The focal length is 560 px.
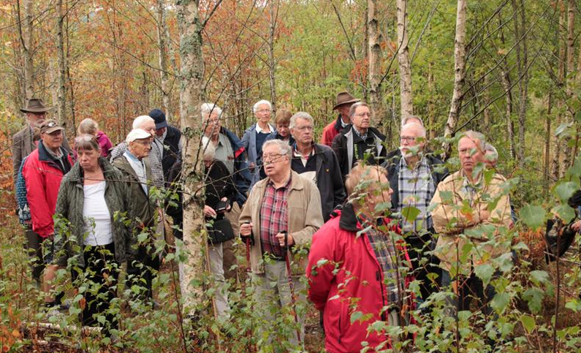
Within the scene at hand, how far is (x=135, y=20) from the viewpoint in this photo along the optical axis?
16814 mm

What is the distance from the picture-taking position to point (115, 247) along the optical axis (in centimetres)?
520

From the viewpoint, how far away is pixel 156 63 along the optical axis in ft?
71.4

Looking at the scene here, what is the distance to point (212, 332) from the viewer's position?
3.97 metres

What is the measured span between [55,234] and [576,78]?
164 inches

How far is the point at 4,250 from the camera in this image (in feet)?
21.0

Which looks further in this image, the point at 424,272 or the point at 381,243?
the point at 424,272

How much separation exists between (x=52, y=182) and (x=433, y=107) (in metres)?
11.3

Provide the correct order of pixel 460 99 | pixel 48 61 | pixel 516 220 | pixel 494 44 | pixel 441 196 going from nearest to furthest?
pixel 441 196
pixel 516 220
pixel 460 99
pixel 494 44
pixel 48 61

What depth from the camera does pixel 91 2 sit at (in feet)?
48.9

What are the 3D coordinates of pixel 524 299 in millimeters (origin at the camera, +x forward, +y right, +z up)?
(2454, 1016, -533)

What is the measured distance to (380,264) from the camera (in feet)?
11.1

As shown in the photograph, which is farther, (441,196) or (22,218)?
(22,218)

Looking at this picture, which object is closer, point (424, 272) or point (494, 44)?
point (424, 272)

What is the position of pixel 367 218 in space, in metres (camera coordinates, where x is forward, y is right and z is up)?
(3.12, 0.42, -0.23)

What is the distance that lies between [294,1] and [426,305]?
15.9 meters

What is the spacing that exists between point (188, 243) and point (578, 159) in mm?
2832

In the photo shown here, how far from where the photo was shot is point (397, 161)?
177 inches

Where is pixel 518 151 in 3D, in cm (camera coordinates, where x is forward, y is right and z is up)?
(868, 352, 38)

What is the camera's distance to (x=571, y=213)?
212 cm

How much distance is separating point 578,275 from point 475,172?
134 centimetres

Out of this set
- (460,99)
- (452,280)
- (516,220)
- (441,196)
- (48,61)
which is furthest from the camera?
(48,61)

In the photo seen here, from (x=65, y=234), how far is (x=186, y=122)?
1.58 meters
